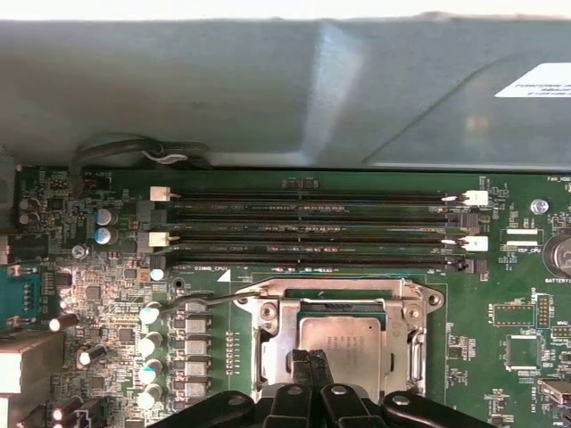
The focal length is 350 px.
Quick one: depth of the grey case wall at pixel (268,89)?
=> Approximately 8.6 cm.
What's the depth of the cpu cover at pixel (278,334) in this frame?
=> Around 16.5 cm.
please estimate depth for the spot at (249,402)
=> Approximately 10.1 cm.
